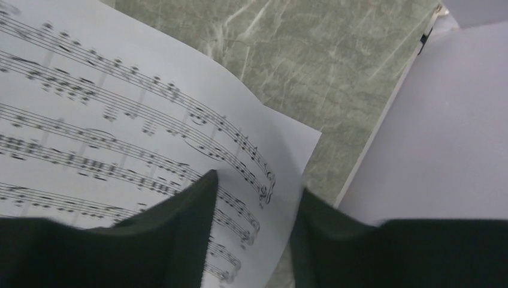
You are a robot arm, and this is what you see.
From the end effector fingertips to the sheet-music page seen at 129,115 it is 3.0 inches.
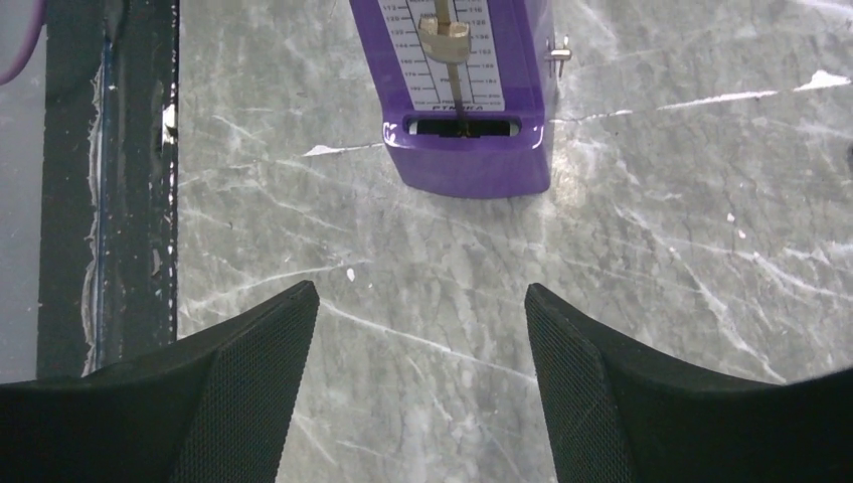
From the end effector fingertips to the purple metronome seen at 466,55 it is 3.8 inches.
